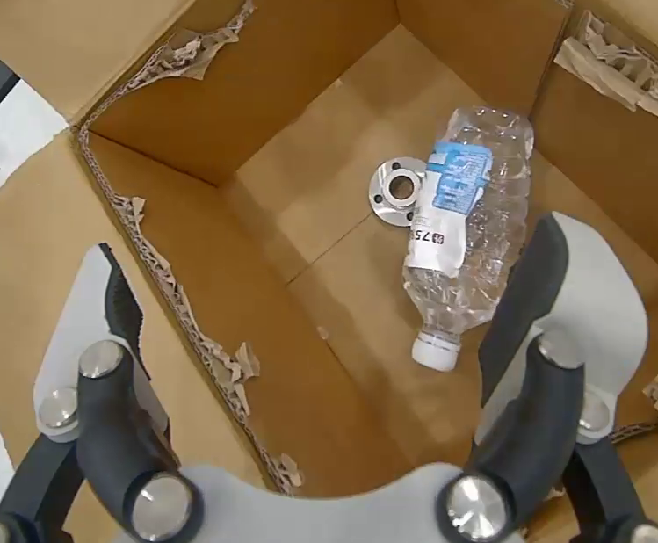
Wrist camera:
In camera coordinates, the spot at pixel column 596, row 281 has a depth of 8.2 centimeters.
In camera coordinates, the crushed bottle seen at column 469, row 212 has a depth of 28.2 centimeters.
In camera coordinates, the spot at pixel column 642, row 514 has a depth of 7.5 centimeters.
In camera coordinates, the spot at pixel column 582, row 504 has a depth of 8.1 centimeters.
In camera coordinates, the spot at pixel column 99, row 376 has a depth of 8.3 centimeters.
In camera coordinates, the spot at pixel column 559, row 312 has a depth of 8.0 centimeters.
